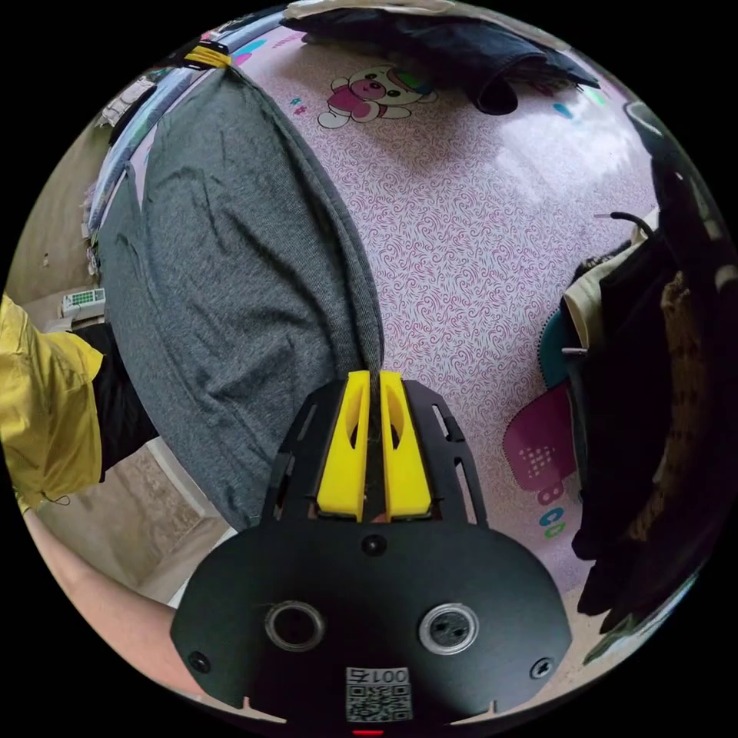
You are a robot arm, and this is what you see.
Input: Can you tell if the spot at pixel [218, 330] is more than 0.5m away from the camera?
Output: no
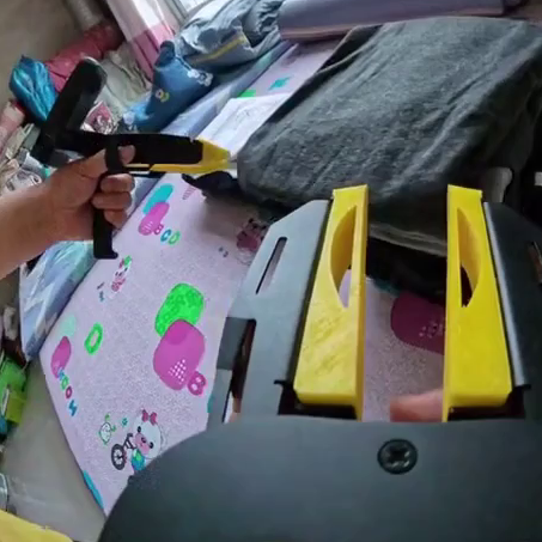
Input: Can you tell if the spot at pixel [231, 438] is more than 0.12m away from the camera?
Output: no
